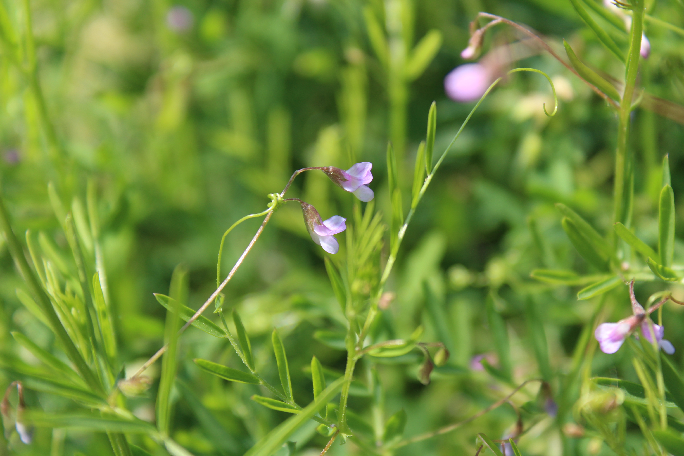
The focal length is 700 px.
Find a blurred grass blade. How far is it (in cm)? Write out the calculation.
Pixel: (173, 348)
Edges: (162, 433), (181, 264)
Span in the image = sqrt((181 - 162)^2 + (433 - 264)^2) = 170 px
Physical span ≈ 1.8 cm
Depth = focal length * physical span / span in the image = 700 * 1.8 / 170 = 7.4 cm
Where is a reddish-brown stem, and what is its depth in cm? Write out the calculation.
Pixel: (550, 52)
Edges: (480, 12), (618, 105)
Span in the image = sqrt((618 - 480)^2 + (105 - 12)^2) = 166 px
Physical span ≈ 2.0 cm
Depth = focal length * physical span / span in the image = 700 * 2.0 / 166 = 8.4 cm
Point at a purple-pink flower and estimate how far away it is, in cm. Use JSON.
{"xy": [323, 227], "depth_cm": 8.1}
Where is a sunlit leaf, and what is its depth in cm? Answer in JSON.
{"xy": [666, 226], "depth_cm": 8.6}
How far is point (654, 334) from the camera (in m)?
0.08
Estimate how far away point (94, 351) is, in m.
0.09
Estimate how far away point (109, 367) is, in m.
0.09
